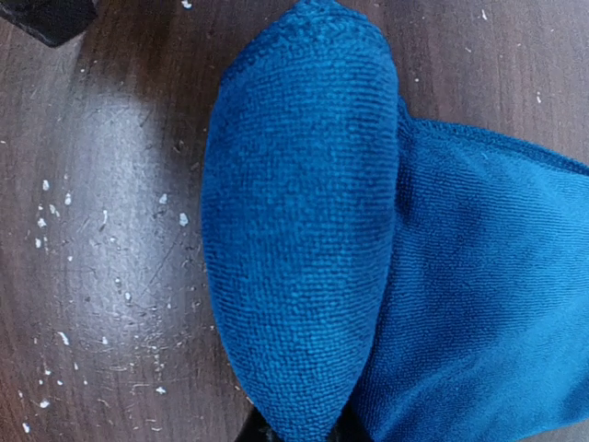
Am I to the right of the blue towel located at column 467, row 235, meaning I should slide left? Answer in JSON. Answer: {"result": false}
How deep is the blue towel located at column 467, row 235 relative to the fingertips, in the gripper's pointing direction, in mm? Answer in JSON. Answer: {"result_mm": 30}
